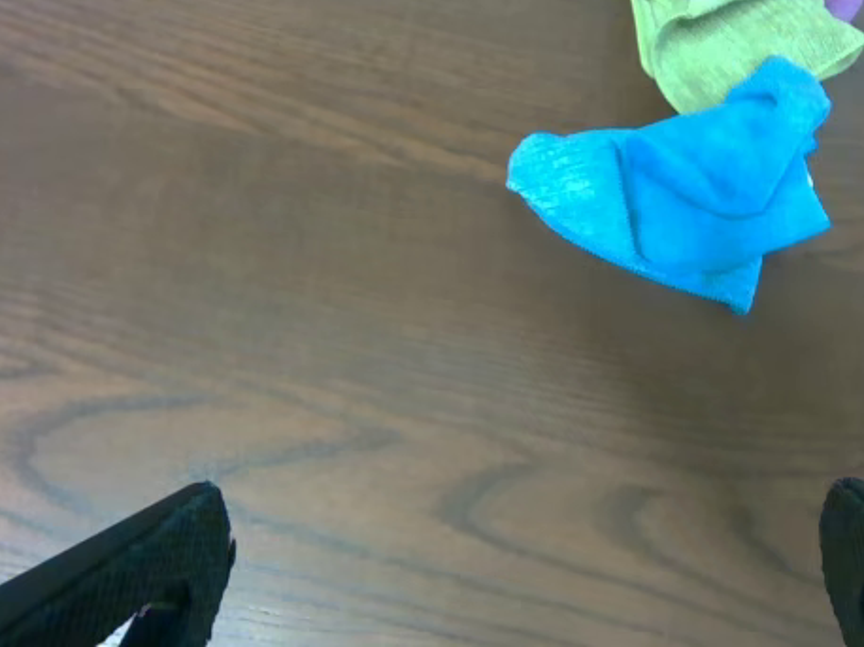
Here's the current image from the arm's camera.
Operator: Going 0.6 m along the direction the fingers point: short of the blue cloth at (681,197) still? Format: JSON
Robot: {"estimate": false}
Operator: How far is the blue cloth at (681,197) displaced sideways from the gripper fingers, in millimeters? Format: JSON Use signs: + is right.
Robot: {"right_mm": 112}
